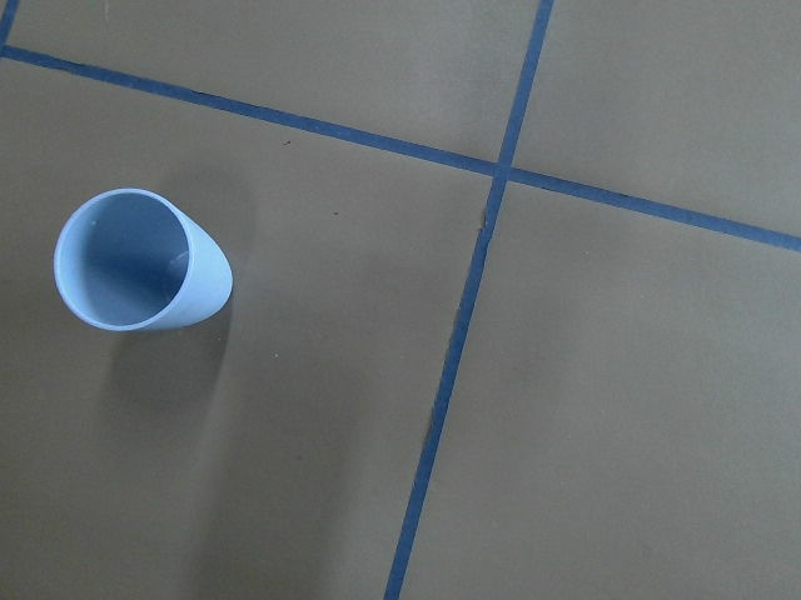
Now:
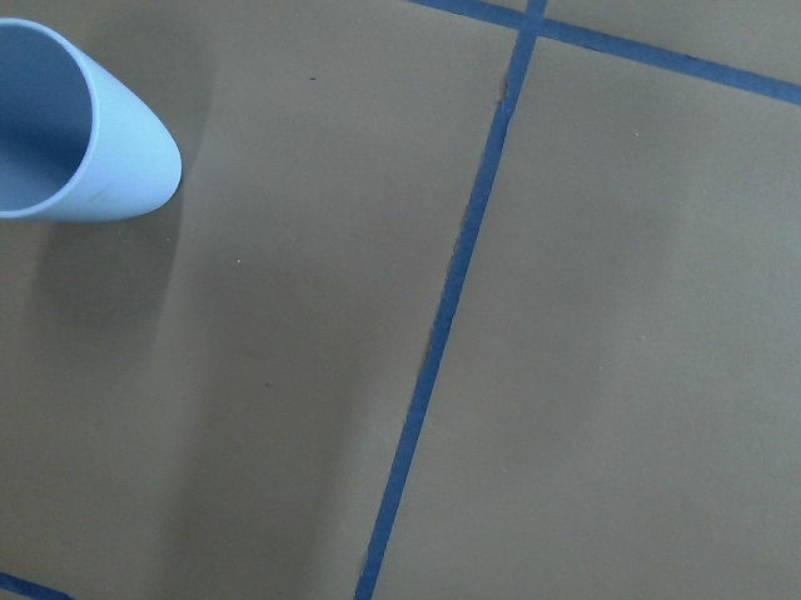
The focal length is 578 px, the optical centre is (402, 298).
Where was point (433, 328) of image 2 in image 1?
[434, 407]
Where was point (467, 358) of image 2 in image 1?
[462, 431]
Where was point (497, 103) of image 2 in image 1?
[479, 230]
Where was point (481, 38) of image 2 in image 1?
[464, 182]
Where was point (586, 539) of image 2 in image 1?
[566, 584]
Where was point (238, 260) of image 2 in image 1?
[276, 355]
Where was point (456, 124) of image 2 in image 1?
[447, 246]
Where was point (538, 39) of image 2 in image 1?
[508, 183]
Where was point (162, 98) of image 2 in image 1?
[217, 229]
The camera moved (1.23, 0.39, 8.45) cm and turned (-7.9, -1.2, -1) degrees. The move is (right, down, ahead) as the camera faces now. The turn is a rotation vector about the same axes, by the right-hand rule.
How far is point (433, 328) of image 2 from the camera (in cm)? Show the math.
Match in image 1: (434, 407)
Lens distortion: small
Without the rotation = (434, 407) rotated by (7.9, 1.2, 1) degrees = (444, 327)
Shift in x = 444 - 433 = 11 px
Pixels from centre = 444 - 402 = 42 px
Depth = (focal length × move right - pixels from centre × move ahead) / shift = (578 × 1.23 - 42 × 8.45) / 11 = (710.94 - 354.9) / 11 = 356.04 / 11 = 32.4 cm
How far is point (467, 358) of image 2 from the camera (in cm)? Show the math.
Match in image 1: (462, 431)
Lens distortion: small
Without the rotation = (462, 431) rotated by (7.9, 1.2, 1) degrees = (471, 350)
Shift in y = 350 - 358 = -8 px, too small to triangulate
Depth by eye ≈ 32.6 cm
